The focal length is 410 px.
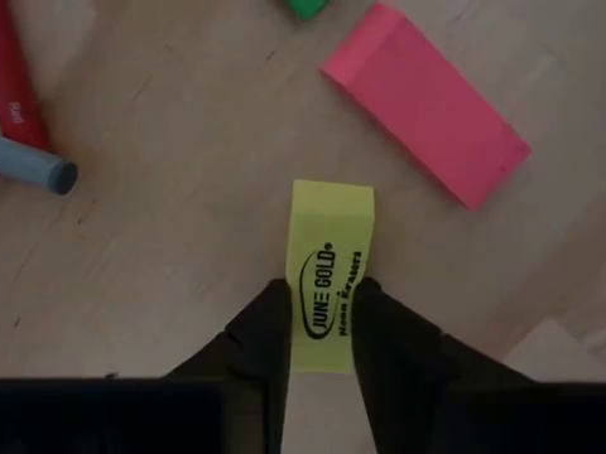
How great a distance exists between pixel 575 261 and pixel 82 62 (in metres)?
0.128

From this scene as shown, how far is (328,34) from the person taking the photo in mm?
88

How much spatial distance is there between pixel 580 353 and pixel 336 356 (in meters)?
0.071

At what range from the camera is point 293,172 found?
0.096 m

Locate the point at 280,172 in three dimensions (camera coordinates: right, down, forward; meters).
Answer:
(-0.005, -0.013, 0.095)

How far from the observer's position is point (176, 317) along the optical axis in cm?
10.3

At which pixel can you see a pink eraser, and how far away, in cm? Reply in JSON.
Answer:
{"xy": [426, 101], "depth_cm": 9.0}

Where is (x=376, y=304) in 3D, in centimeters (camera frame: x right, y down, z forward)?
(1.6, 1.6, 8.7)

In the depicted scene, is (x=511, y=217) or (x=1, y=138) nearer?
(x=1, y=138)

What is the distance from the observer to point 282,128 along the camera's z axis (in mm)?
92

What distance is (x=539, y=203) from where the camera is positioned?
0.339 feet

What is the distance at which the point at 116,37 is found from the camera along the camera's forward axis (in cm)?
8.4

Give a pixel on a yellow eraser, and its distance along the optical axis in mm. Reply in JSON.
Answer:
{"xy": [328, 270], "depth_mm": 99}

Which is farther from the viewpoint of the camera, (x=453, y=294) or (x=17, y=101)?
(x=453, y=294)

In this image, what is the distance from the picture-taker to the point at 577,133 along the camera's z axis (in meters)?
0.099

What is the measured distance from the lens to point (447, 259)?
0.105 metres

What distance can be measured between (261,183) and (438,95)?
44 millimetres

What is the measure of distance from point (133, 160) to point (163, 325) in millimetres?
43
